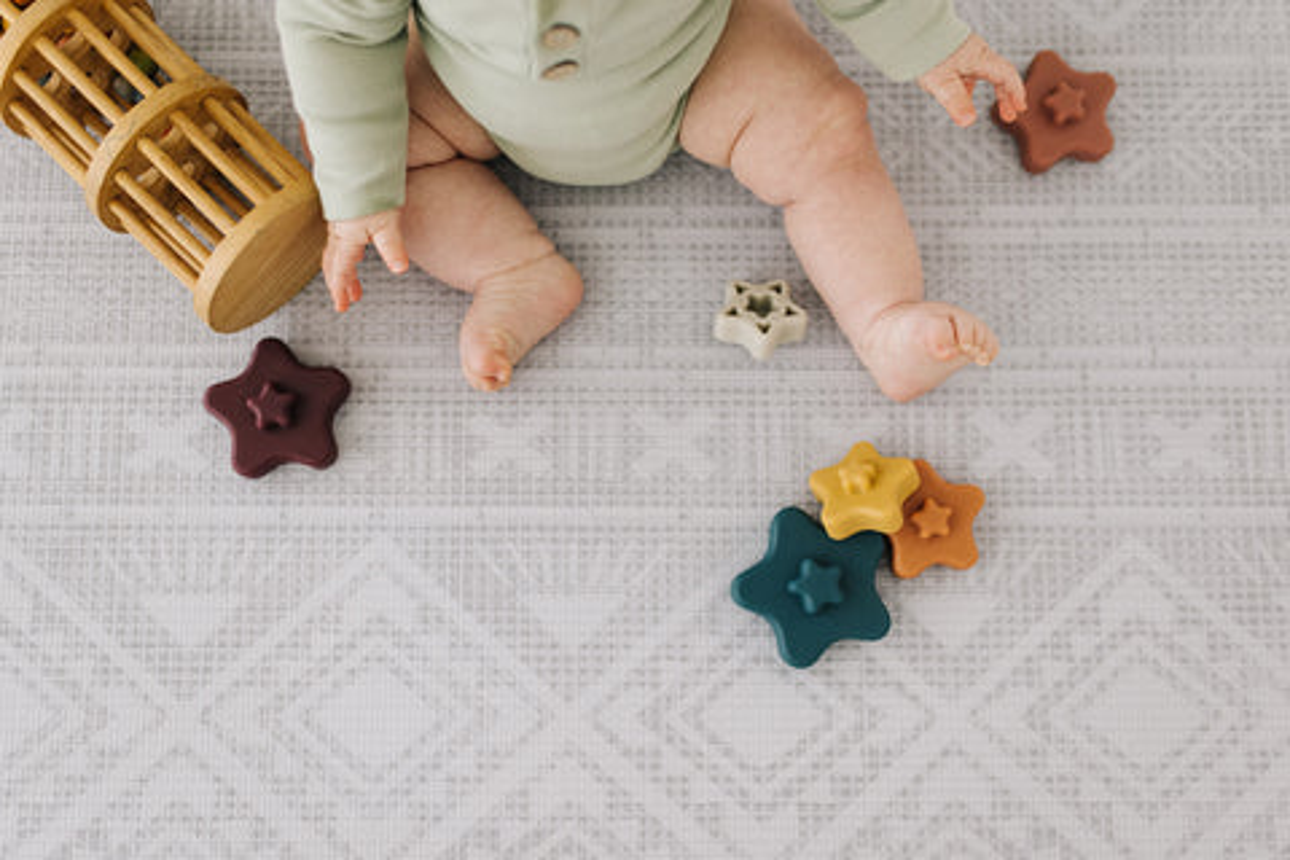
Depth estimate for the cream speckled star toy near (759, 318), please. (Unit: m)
1.198 m
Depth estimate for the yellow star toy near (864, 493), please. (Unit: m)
1.176 m
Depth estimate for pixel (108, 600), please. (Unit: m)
1.209 m
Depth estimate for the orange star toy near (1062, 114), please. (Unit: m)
1.221 m
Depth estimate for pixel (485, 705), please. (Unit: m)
1.200 m
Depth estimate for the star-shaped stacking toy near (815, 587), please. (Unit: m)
1.168 m
